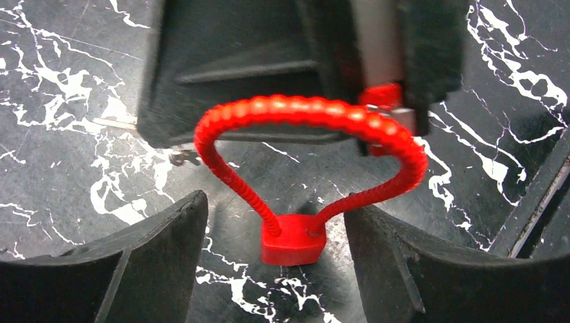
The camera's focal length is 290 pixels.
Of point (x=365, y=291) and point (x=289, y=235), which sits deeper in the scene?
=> Point (x=289, y=235)
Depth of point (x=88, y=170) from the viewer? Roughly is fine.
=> 178 millimetres
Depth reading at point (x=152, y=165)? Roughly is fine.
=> 182 millimetres
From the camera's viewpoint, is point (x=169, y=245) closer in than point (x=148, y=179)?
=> Yes
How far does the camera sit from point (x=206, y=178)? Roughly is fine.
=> 183 millimetres
